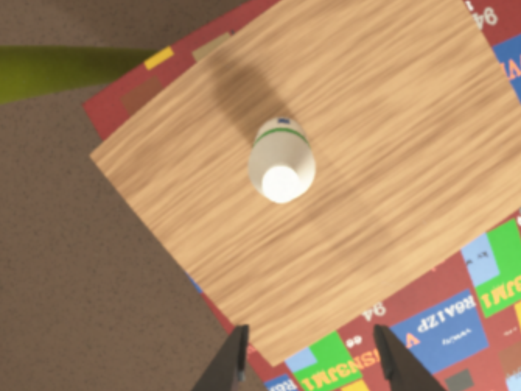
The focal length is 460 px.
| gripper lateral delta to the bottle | left by 14mm |
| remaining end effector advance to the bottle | 261mm |
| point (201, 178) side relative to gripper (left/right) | left |
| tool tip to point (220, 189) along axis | 421mm |
